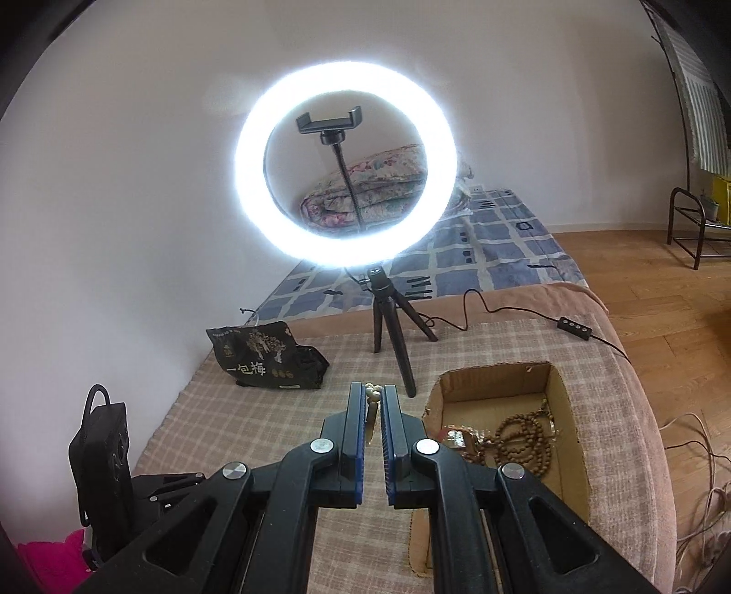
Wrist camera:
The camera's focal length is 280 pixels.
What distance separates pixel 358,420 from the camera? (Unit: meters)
Approximately 0.095 meters.

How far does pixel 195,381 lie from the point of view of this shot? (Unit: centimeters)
Approximately 63.6 centimeters.

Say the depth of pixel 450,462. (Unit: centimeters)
Approximately 6.9 centimeters.

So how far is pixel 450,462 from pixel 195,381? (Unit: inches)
Approximately 29.8 inches.

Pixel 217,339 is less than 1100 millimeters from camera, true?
Yes.

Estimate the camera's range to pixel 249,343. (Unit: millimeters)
Approximately 499 millimeters.

